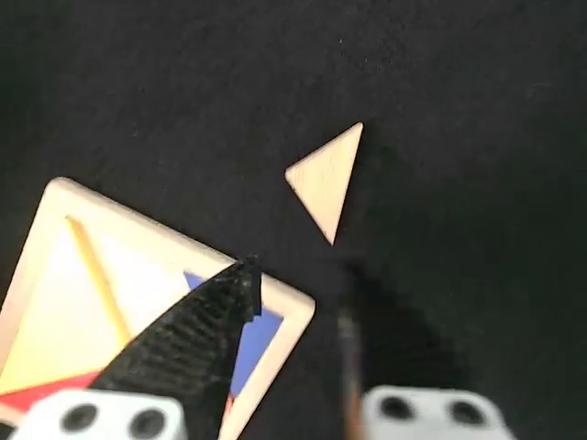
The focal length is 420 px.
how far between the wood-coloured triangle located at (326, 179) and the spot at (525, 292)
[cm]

10.7

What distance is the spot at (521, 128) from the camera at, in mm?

168

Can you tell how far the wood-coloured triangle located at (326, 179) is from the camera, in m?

0.161

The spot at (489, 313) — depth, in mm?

191

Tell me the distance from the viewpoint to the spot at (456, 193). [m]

0.175

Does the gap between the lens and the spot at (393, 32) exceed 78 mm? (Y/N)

Y

